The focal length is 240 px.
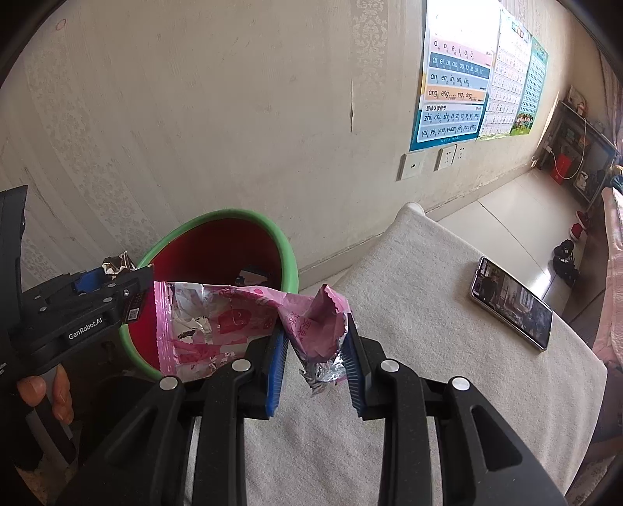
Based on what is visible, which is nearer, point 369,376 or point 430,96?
point 369,376

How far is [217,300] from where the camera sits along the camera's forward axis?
0.153 meters

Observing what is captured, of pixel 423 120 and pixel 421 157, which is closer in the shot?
pixel 423 120

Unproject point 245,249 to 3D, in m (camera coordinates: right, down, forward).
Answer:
(-0.103, -0.020, 0.357)

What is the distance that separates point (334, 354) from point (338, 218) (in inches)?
22.05

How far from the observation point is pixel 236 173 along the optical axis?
396 mm

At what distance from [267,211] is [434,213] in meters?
0.707

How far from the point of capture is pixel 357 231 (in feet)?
2.353

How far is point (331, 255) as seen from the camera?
29.32 inches

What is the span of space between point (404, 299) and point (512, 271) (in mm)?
903

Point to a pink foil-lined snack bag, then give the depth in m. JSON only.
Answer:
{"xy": [218, 323], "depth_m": 0.150}

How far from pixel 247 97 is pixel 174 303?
0.323 meters

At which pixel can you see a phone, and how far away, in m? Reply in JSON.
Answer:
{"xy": [512, 302], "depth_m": 0.232}

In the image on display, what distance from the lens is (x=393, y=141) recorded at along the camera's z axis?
50.7cm

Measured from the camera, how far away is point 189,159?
1.079ft

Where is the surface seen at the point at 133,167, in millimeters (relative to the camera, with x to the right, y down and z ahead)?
(-286, -151, 281)

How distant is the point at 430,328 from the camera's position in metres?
0.238

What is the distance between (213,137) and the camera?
1.059 ft

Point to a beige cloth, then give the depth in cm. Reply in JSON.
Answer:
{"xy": [421, 311], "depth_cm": 25.0}

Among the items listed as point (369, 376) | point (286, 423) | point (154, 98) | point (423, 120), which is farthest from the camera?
point (423, 120)
